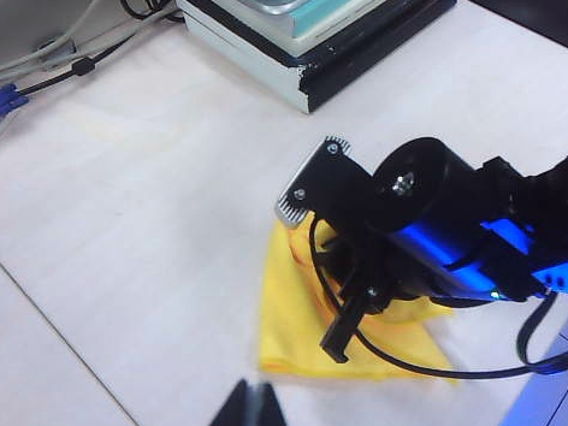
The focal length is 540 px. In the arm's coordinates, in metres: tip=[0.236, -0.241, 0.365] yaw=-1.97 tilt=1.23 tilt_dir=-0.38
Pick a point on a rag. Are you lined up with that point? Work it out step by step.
Rag: pixel (297, 321)
Where the gripper would land, going straight down: below the picture
Gap right in the picture ≈ -0.011 m
Gap up in the picture ≈ 0.171 m
Picture right, in the arm's axes = (cos(yaw), sin(yaw)) = (cos(-1.97), sin(-1.97)) = (-0.389, -0.921)
Picture up, in the arm's axes = (-sin(yaw), cos(yaw)) = (0.921, -0.389)
Move = gap right × picture right + gap up × picture up = -0.011 × (-0.389, -0.921) + 0.171 × (0.921, -0.389) = (0.162, -0.056) m
New position = tip + move = (0.236, -0.241) + (0.162, -0.056) = (0.398, -0.297) m
Distance to move = √(0.162² + (-0.056)²) = 0.171 m
Lined up (within 0.02 m)? 0.171 ≥ 0.02, so no
